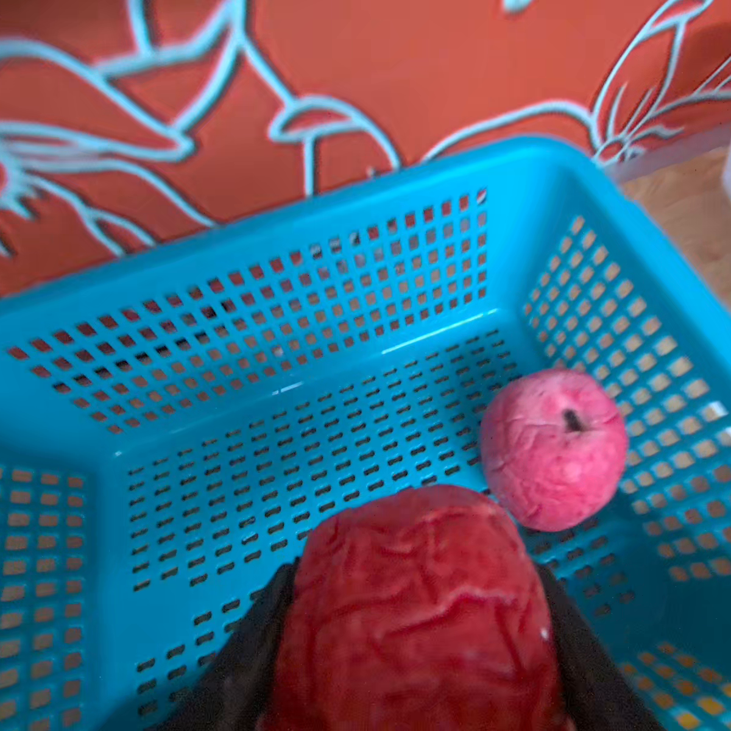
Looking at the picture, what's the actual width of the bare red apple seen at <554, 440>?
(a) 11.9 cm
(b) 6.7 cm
(b) 6.7 cm
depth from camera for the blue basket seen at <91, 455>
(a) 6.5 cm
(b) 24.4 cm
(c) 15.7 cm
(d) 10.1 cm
(b) 24.4 cm
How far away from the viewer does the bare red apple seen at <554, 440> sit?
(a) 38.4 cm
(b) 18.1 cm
(b) 18.1 cm
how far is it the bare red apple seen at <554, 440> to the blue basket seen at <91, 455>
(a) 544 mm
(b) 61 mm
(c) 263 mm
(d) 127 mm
(c) 263 mm
